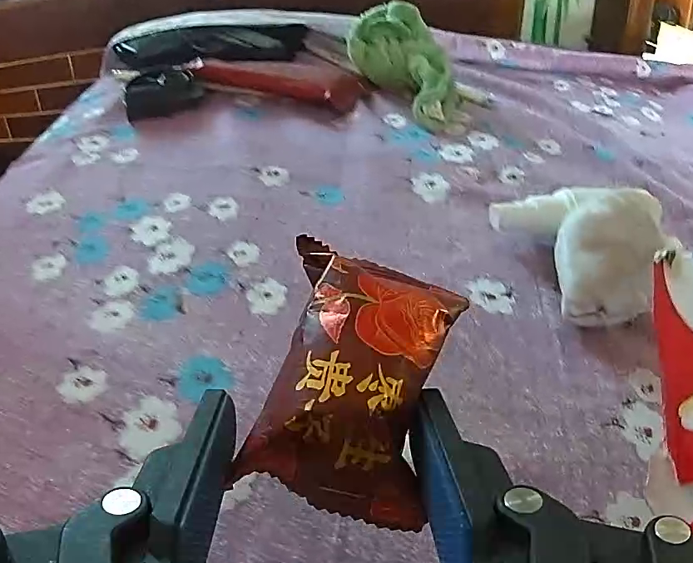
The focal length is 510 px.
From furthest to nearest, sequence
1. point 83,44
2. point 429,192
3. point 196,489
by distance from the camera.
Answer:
point 83,44 → point 429,192 → point 196,489

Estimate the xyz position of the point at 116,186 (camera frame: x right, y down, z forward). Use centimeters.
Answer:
(-14.4, -5.9, 29.4)

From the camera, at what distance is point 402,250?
25.1 centimetres

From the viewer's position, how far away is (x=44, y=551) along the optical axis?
6.4 centimetres

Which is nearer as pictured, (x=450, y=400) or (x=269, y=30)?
(x=450, y=400)

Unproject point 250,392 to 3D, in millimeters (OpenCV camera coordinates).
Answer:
(-35, 41, 184)

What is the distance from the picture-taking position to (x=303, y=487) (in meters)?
0.102

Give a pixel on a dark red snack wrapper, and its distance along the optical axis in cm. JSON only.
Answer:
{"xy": [360, 375], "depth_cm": 10.4}

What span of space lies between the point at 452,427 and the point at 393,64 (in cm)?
36.5

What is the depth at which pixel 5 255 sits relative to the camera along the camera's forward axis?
237mm

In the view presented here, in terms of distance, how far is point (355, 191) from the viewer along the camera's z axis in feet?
0.953

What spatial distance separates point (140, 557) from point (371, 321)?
6.7 cm

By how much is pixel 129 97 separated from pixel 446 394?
1.112 feet

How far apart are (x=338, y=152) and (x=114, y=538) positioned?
0.291 m

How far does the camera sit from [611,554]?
0.067 m

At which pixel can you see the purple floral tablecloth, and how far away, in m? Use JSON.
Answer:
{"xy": [576, 150], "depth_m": 0.346}

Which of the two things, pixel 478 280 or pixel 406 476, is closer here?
pixel 406 476

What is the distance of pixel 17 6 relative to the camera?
0.636 m

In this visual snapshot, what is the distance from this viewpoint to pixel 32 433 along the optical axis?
16.0 cm
